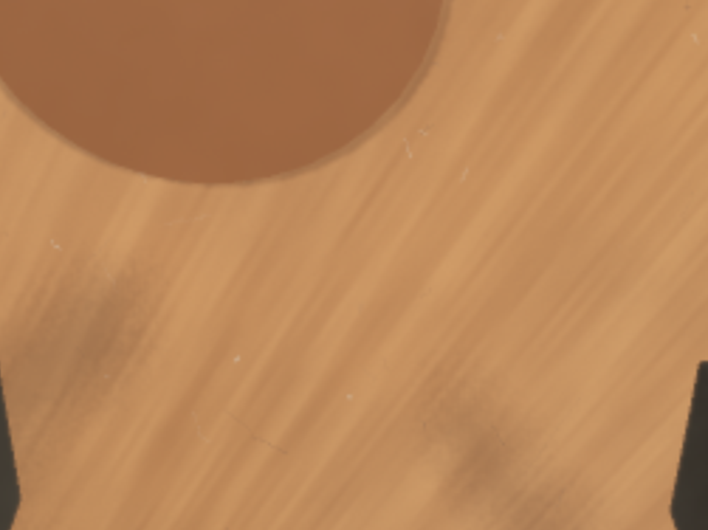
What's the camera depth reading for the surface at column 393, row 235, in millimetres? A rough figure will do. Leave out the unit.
248
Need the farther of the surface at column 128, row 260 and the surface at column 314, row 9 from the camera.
surface at column 128, row 260
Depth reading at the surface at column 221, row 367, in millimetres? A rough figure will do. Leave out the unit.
270
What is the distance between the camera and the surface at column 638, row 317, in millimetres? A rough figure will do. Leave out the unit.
260
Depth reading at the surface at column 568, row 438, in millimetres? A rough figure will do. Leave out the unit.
280
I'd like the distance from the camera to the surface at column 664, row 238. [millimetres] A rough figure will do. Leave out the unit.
248
